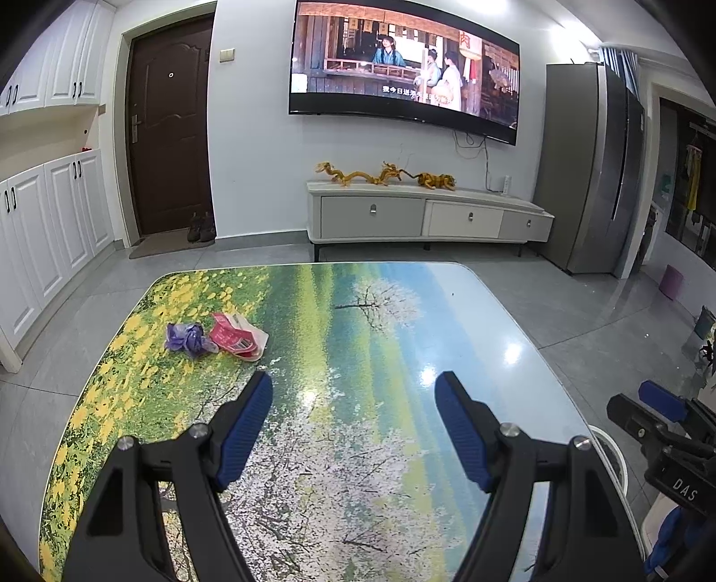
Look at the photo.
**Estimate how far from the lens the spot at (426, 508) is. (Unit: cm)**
The depth is 15.8 cm.

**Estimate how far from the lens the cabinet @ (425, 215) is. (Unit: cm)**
Roughly 149.2 cm.

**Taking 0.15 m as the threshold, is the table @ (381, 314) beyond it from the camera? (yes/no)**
Yes

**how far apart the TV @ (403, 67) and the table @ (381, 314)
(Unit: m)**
It comes to 1.606 m.

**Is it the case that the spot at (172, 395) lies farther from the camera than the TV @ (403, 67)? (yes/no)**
No

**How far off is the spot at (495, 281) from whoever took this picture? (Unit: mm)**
Estimated at 1452 mm.

